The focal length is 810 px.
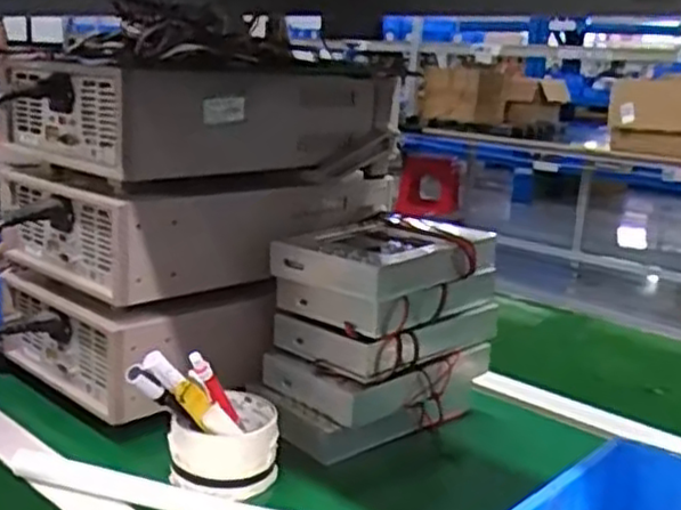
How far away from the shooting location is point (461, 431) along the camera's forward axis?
79.6 cm

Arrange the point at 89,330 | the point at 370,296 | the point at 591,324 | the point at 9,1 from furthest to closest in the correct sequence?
the point at 9,1 → the point at 591,324 → the point at 89,330 → the point at 370,296

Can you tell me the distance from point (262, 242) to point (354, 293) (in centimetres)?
13.5

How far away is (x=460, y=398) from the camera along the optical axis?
2.646 feet

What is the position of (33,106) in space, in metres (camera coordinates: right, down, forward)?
(-0.287, -0.139, 0.754)

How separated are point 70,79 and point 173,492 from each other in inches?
14.19

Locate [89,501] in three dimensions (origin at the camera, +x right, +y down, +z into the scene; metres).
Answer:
(-0.192, 0.189, 0.614)

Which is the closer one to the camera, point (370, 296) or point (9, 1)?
point (370, 296)

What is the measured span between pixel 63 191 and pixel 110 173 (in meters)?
0.070

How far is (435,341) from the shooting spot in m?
0.763

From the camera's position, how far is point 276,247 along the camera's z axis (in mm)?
744

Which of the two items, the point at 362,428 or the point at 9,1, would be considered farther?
the point at 9,1

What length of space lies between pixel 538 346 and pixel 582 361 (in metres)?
0.064

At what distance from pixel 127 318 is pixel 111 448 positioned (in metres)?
0.119

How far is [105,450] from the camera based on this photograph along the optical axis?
2.378ft

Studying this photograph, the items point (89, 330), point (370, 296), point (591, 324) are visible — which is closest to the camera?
point (370, 296)

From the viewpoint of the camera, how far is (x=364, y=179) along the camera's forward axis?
895mm

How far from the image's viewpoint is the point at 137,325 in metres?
0.705

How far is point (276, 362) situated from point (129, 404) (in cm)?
14.3

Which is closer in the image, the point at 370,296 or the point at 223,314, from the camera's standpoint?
the point at 370,296

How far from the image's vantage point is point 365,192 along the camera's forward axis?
2.957 feet

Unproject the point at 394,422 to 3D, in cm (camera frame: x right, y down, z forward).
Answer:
(4.9, 15.5, 74.6)

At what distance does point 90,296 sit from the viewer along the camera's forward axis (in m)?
0.740
